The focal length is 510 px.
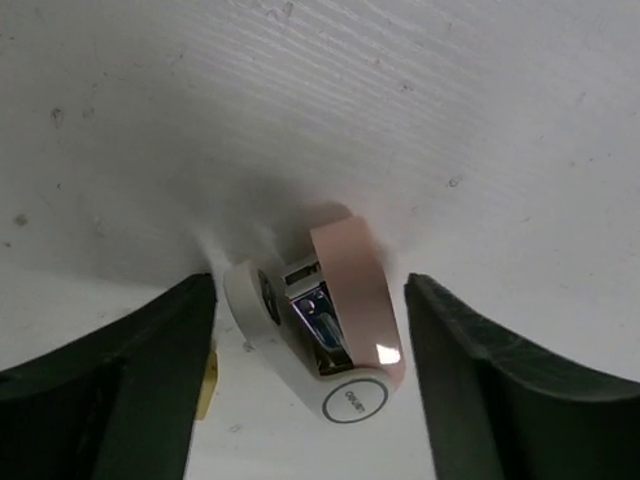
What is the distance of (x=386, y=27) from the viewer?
0.381ft

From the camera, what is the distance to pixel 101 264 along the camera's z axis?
140 millimetres

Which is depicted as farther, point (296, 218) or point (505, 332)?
point (296, 218)

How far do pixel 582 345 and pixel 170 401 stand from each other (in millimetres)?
170

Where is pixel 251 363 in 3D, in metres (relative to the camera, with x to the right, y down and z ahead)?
(-0.023, 0.042, 0.175)

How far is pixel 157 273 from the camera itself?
0.145 m

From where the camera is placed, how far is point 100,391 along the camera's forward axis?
0.245ft

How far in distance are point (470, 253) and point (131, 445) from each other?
0.115m

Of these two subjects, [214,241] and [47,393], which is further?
[214,241]

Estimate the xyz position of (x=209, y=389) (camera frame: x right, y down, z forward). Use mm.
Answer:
(-34, 47, 161)

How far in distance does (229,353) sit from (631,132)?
0.143 metres

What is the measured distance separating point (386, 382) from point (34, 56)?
12.3 centimetres

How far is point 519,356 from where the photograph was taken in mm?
84

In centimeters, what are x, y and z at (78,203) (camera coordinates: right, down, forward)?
(-6.1, -0.9, 12.8)

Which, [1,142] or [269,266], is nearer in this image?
[1,142]

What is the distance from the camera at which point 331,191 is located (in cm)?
14.0

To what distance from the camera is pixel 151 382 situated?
95 millimetres

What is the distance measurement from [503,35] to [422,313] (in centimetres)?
7.1

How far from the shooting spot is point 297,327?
14.9 cm

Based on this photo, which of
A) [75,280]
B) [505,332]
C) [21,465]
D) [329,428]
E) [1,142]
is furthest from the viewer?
[329,428]

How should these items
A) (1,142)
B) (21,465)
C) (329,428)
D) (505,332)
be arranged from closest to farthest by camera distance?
(21,465) < (505,332) < (1,142) < (329,428)

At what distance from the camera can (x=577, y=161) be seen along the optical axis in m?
0.149

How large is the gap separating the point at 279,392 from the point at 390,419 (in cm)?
5.3
